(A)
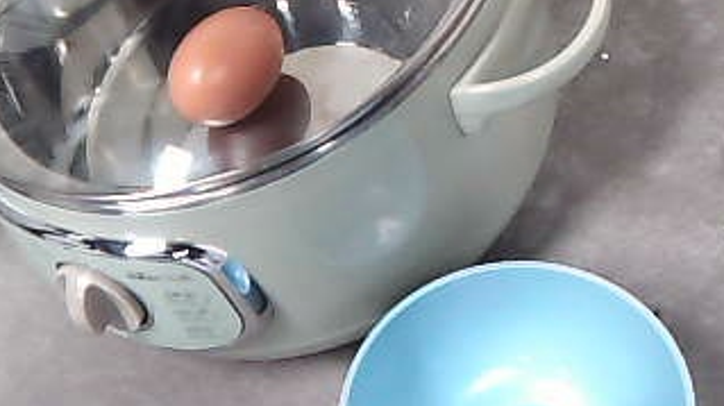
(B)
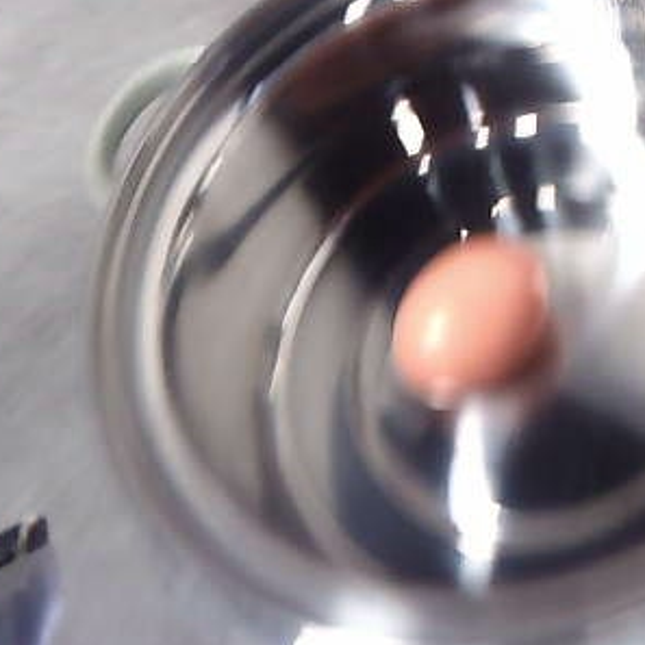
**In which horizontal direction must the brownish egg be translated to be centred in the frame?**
left

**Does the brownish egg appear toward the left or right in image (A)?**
left

